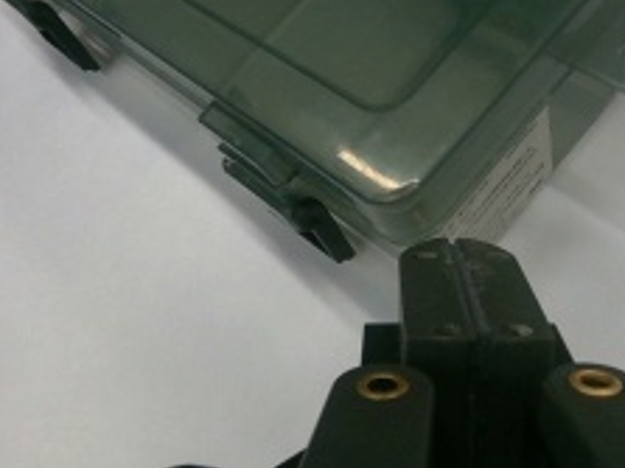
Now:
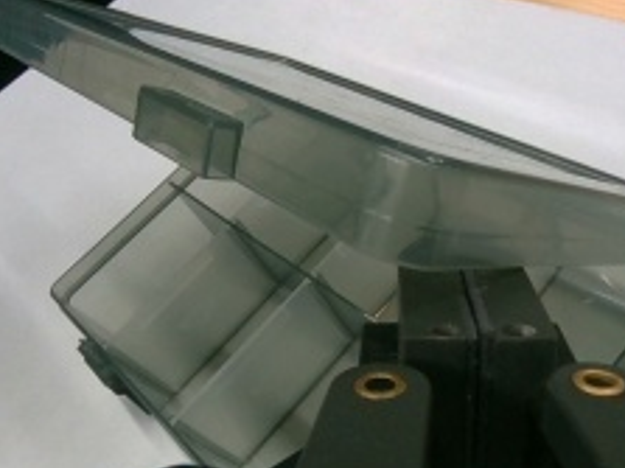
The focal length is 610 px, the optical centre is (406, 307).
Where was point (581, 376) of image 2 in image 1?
on the gripper
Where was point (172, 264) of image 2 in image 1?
out of view
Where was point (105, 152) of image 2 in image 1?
out of view
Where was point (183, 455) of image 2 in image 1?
[131, 115]
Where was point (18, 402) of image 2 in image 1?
out of view
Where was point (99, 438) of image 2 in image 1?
[27, 111]
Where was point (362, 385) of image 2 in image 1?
on the gripper
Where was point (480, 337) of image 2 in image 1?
on the gripper
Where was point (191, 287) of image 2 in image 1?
out of view
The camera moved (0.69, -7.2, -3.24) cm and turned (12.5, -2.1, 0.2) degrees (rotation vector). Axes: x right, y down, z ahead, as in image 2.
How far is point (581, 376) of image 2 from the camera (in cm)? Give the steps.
Match in image 1: it moves with the camera, so can't triangulate
Depth ≈ 7.8 cm
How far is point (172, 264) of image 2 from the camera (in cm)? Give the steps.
Match in image 1: out of view, so can't triangulate
Depth ≈ 26.5 cm
